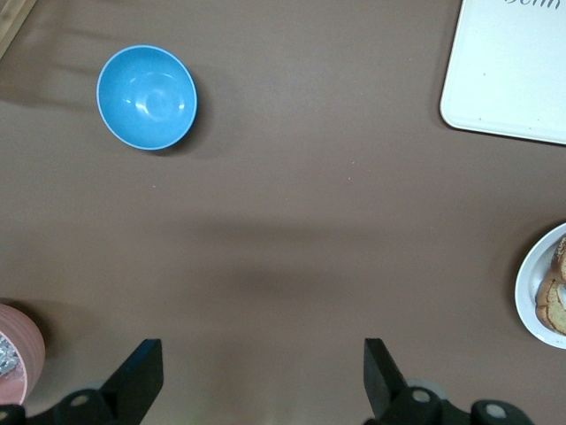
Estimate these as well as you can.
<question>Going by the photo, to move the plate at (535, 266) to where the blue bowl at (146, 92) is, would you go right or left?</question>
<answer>Left</answer>
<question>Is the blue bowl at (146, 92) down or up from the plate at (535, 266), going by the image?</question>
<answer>Up</answer>
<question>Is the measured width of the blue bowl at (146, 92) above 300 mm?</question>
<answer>Nope</answer>
